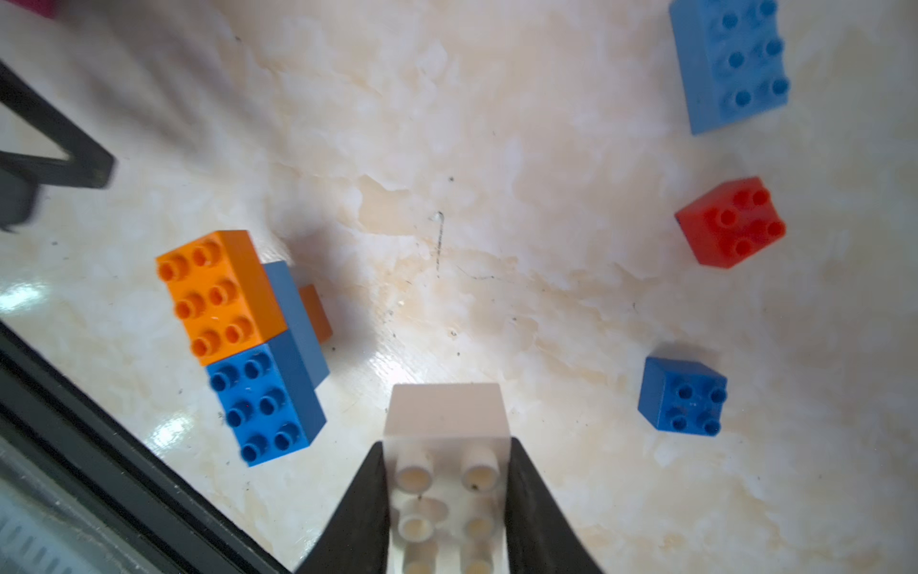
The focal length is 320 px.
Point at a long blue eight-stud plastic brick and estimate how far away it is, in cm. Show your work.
Position in the image: (259, 381)
Edge pixels: (247, 350), (289, 452)
Size in pixels = sqrt((289 - 247)**2 + (452 - 350)**2) = 110 px
True size ~ 4.6 cm
Distance = focal length * true size / size in pixels = 320 * 4.6 / 110 = 13.4 cm
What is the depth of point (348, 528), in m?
0.07
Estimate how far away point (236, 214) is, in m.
0.19
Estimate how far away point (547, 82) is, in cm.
17.3
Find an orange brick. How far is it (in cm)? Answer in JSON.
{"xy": [227, 309], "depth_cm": 13.7}
